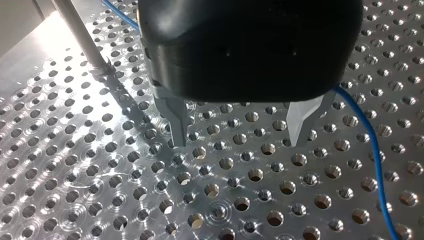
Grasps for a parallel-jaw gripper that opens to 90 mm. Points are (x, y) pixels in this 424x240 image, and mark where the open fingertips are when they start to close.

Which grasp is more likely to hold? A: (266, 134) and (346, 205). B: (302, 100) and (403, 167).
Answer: B

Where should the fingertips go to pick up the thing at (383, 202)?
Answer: [[320, 170], [389, 105]]

